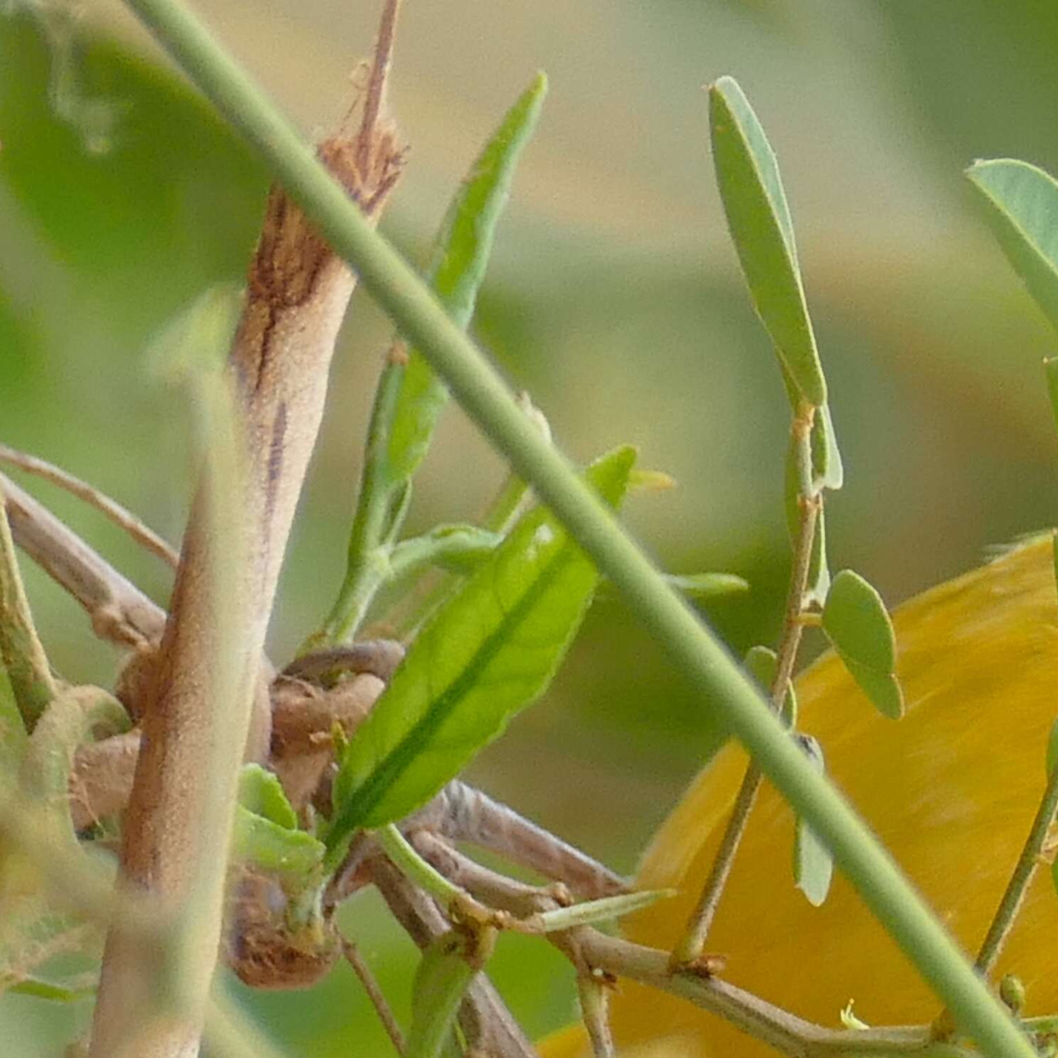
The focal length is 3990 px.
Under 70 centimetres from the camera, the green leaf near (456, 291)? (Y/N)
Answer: Y.
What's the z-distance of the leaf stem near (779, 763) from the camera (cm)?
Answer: I'd estimate 20.7 centimetres.
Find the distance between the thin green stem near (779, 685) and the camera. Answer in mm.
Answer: It's about 255 millimetres away.
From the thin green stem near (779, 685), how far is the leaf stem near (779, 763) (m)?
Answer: About 0.049 metres.
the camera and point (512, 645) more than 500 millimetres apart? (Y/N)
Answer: N.
